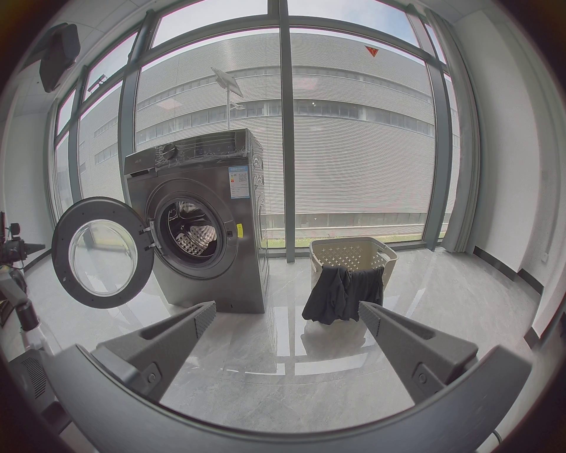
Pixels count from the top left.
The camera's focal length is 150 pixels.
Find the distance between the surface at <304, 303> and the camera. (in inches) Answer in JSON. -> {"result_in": 31.6}
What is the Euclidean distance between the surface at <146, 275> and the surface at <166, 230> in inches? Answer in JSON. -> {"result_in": 9.1}
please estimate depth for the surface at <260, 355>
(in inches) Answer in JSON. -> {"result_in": 20.6}
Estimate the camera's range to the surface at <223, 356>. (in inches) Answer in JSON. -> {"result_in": 19.8}
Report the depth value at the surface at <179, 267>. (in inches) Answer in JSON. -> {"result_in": 24.8}
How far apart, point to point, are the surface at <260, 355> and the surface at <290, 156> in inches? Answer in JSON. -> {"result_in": 42.9}
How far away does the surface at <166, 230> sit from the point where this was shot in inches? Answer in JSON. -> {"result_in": 23.8}
